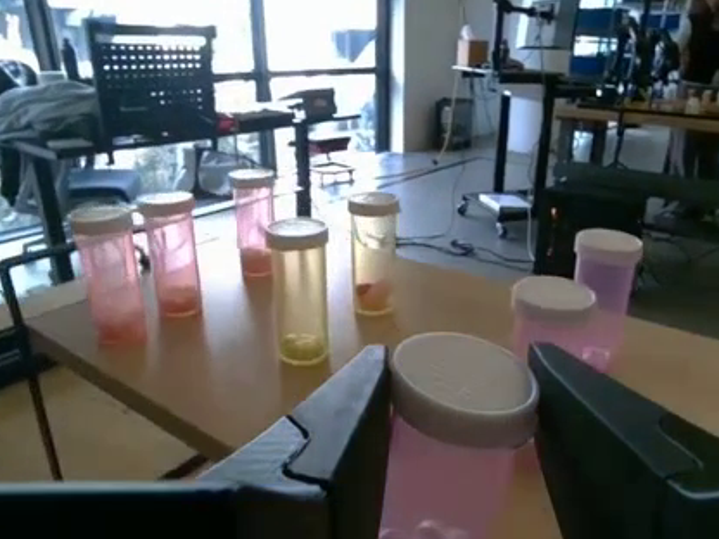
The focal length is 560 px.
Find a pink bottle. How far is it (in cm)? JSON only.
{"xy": [166, 208], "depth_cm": 27.2}
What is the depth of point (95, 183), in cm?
271.8
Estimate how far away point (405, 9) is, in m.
5.08
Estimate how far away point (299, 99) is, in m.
2.83
